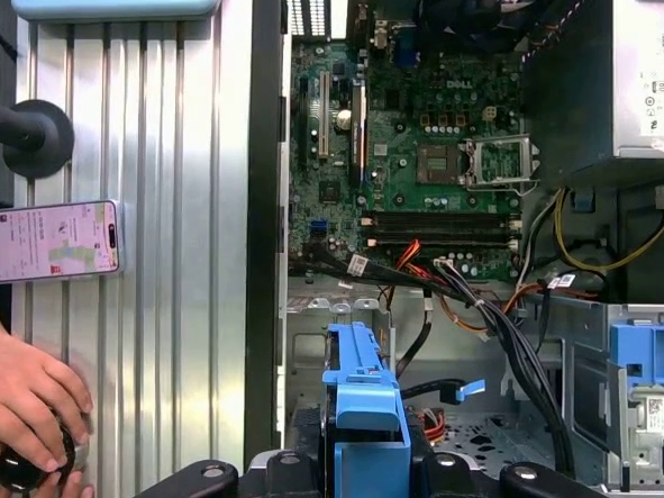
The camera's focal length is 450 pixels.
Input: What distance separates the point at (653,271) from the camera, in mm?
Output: 413 mm
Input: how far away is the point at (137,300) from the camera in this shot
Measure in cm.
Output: 47.1 cm
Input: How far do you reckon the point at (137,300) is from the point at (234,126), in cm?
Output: 21.2 cm
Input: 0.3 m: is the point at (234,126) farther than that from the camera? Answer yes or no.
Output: Yes
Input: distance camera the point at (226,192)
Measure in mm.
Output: 474 mm
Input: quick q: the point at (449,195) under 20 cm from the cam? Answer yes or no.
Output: No
